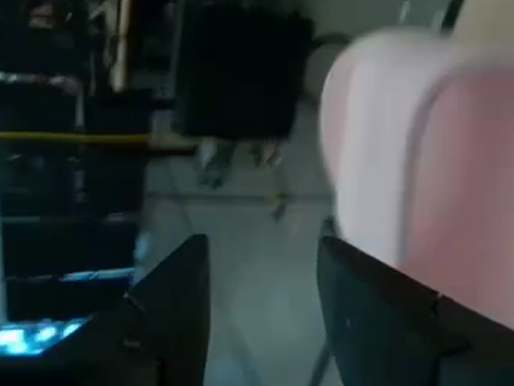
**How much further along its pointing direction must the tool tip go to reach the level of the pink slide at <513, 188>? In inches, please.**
Approximately 1.5 inches.

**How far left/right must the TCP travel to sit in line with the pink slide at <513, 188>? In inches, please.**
Estimate: 3.1 inches right.

